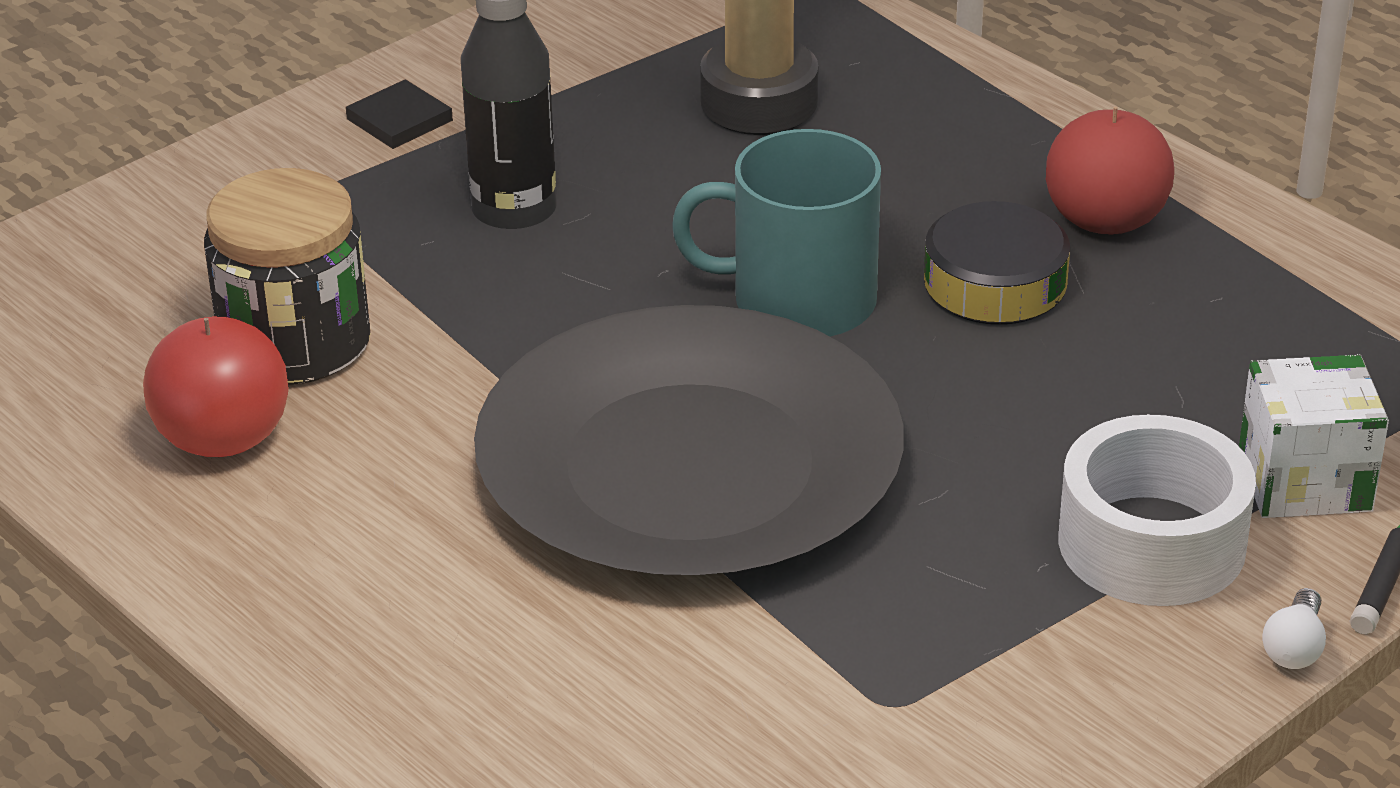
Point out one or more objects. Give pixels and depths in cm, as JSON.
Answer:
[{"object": "mug", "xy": [796, 243], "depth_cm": 163.9}, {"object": "plate", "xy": [689, 440], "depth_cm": 160.1}]

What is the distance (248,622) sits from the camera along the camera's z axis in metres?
1.494

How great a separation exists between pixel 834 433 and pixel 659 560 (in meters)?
0.148

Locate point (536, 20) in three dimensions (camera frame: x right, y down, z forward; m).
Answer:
(-0.112, -0.255, 1.969)

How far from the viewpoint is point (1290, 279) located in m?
1.720

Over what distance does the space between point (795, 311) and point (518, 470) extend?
0.206 meters

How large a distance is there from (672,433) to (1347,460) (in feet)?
1.205

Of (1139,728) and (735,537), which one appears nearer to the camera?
(1139,728)

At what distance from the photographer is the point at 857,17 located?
1.966m

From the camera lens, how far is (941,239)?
1.696 meters

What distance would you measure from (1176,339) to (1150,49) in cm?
173.2

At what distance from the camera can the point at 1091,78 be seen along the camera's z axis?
3301mm

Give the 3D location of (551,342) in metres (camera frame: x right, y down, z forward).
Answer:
(-0.085, -0.029, 1.641)

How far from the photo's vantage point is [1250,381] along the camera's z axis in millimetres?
1555

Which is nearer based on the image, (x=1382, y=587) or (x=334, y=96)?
(x=1382, y=587)

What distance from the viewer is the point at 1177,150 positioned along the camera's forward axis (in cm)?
183.2

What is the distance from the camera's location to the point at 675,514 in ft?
5.088
